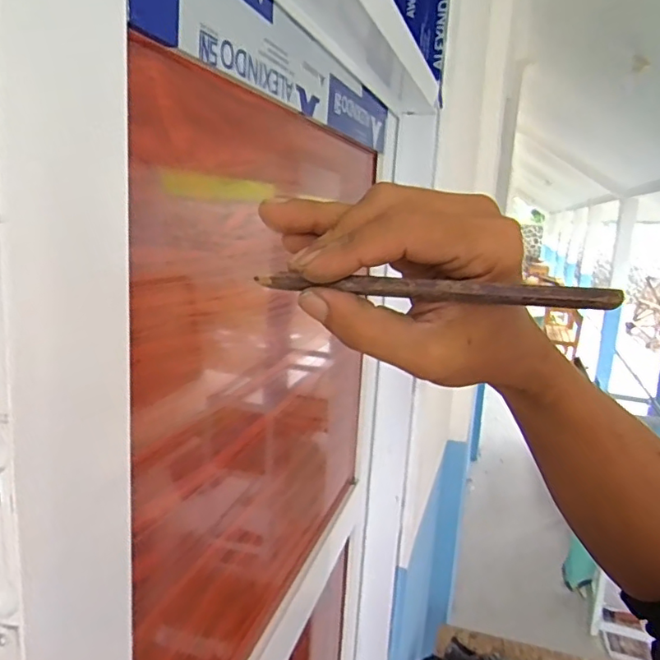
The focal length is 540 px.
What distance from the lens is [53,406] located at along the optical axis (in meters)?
0.291

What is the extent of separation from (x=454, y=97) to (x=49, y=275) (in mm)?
1633

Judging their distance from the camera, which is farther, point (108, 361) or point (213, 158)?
point (213, 158)

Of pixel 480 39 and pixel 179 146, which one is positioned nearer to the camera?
pixel 179 146

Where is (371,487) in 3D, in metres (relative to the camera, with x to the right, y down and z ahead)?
(0.085, 0.307, 1.072)

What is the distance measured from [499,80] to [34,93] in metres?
1.601

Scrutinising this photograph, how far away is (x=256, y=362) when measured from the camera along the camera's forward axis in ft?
1.801

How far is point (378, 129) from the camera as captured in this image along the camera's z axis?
82.5 cm

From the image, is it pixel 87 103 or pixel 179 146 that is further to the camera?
pixel 179 146

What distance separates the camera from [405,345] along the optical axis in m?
0.241

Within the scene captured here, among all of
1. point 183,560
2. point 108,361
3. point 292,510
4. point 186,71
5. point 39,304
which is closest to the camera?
point 39,304

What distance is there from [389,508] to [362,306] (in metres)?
0.940

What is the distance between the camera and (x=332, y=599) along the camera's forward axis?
1102mm

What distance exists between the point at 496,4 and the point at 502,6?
0.020m

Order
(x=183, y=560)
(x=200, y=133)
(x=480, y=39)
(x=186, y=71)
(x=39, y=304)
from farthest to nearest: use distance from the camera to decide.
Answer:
(x=480, y=39)
(x=183, y=560)
(x=200, y=133)
(x=186, y=71)
(x=39, y=304)

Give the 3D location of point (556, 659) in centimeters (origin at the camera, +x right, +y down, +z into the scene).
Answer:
(67.8, 98.1, 160.0)

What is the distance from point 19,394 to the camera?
26.9cm

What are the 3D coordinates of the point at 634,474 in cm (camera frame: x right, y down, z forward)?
(17.9, 8.5, 30.5)

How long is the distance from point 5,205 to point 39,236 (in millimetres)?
24

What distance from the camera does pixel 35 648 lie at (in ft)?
0.993

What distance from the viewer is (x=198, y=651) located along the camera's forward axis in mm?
538

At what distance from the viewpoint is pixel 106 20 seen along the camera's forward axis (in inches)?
11.37

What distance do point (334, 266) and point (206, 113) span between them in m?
0.231
